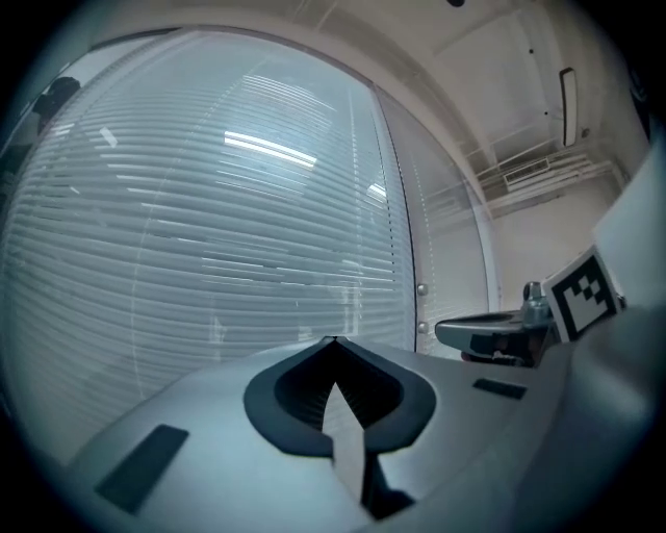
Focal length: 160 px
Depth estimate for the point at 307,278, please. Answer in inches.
Approx. 9.8 inches.
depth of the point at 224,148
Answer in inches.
Approx. 8.0 inches.
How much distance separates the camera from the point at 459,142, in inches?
Approx. 59.0 inches.
